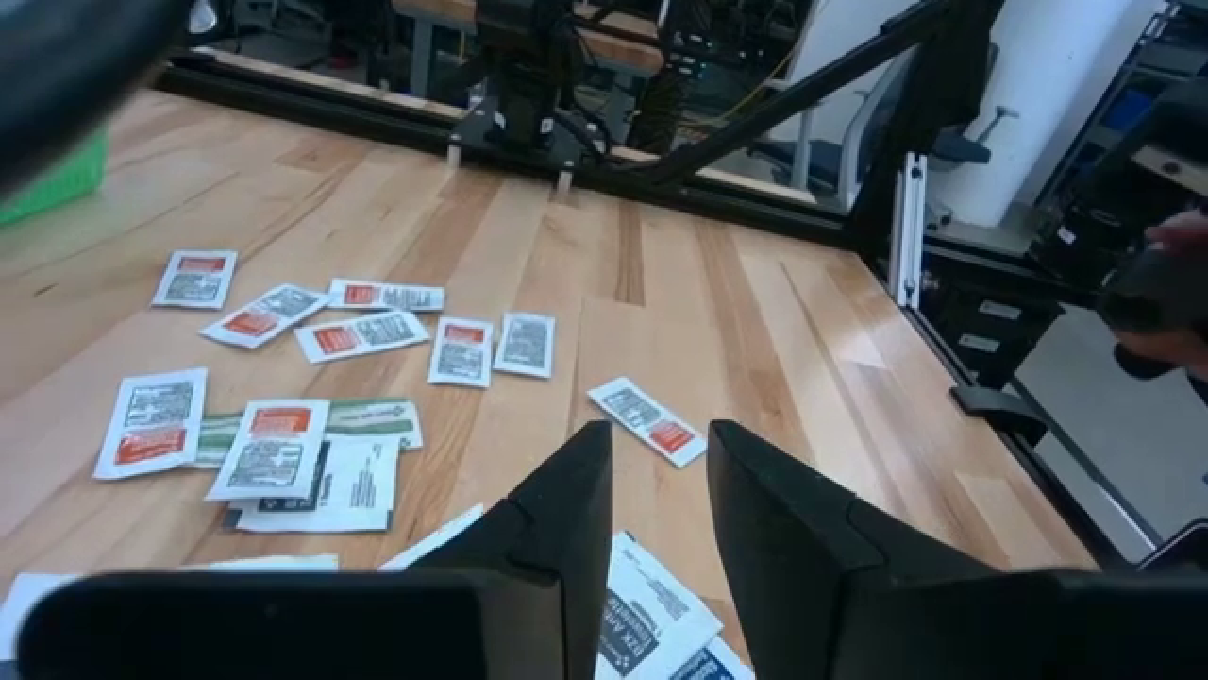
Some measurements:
Does a 20 mm opening suffice to grasp the thin white packet seen at (153, 433) across its width? True or false?
Answer:
false
